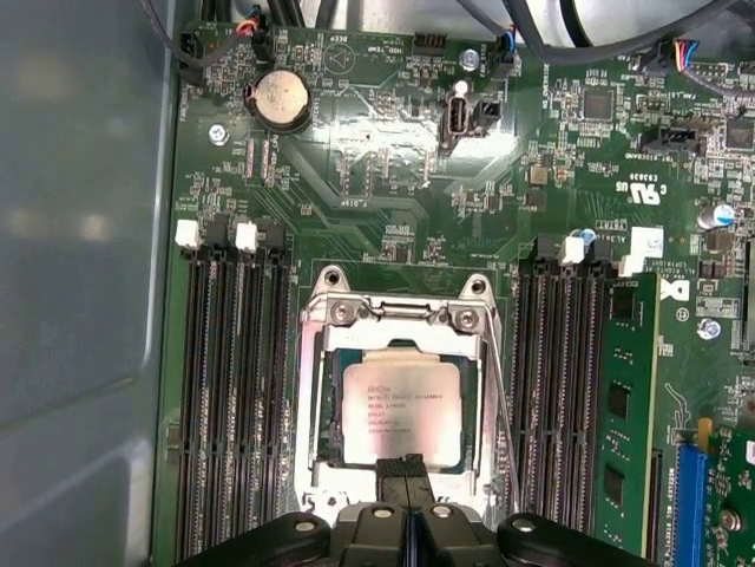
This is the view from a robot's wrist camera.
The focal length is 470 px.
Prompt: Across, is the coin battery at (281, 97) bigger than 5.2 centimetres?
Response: nope

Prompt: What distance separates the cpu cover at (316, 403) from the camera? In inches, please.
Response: 6.9 inches

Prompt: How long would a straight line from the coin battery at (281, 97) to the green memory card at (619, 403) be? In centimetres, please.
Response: 16.4 centimetres

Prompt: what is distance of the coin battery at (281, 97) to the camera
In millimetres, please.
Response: 173 millimetres

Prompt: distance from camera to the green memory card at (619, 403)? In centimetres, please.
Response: 16.3 centimetres

